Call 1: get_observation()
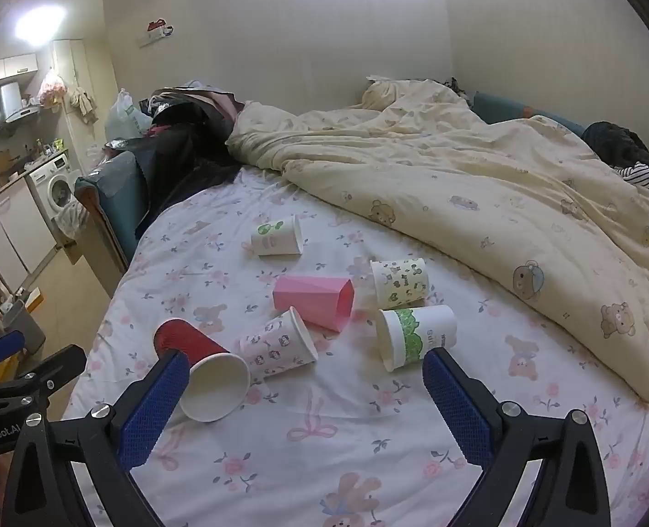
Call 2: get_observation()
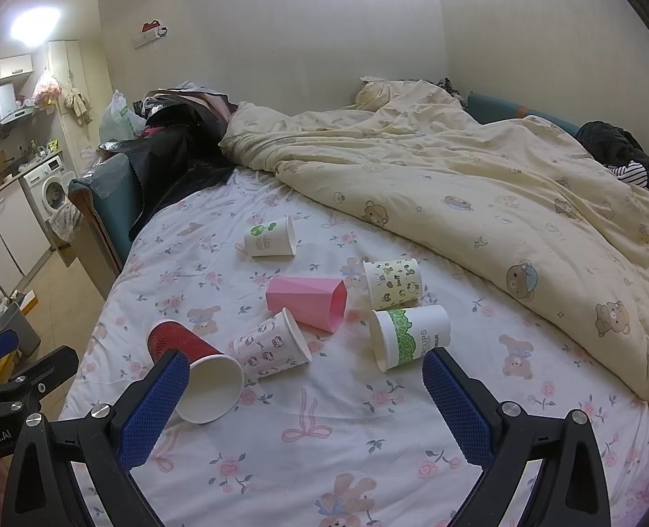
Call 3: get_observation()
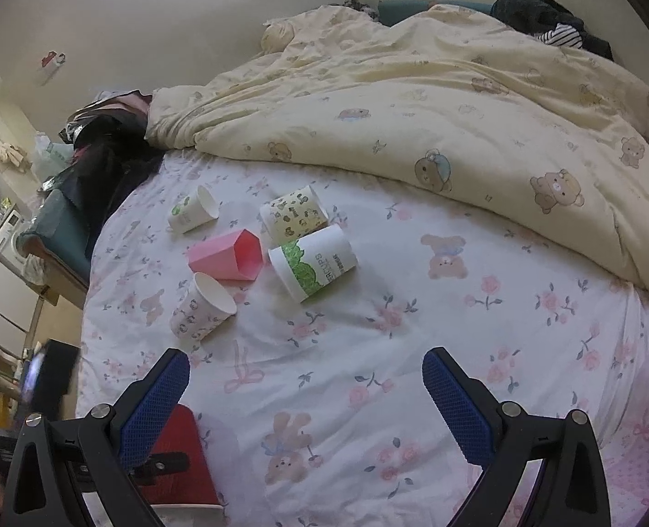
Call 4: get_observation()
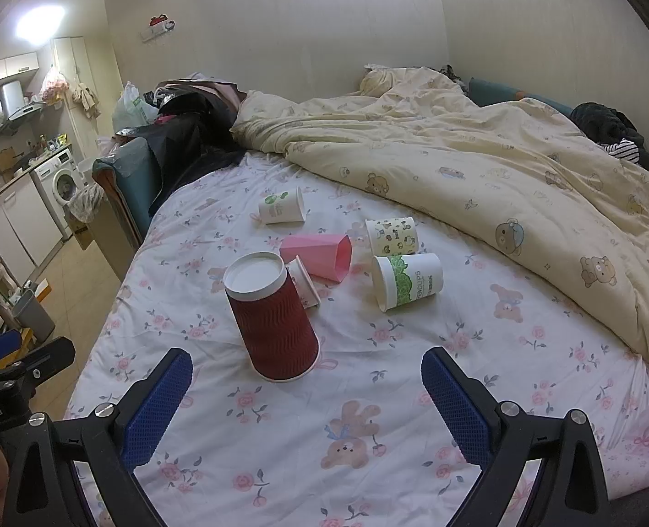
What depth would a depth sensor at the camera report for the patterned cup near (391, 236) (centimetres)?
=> 38.3
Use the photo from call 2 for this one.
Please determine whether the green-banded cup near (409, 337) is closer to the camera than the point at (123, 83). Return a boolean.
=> true
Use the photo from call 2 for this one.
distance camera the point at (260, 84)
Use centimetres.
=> 128.9
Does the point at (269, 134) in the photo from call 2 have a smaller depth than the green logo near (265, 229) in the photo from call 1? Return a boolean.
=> false
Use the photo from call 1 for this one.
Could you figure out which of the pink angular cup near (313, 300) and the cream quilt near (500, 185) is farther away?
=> cream quilt
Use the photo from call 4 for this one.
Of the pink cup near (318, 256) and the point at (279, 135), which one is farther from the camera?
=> point at (279, 135)
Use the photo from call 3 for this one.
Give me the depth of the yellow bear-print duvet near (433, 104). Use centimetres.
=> 36.9
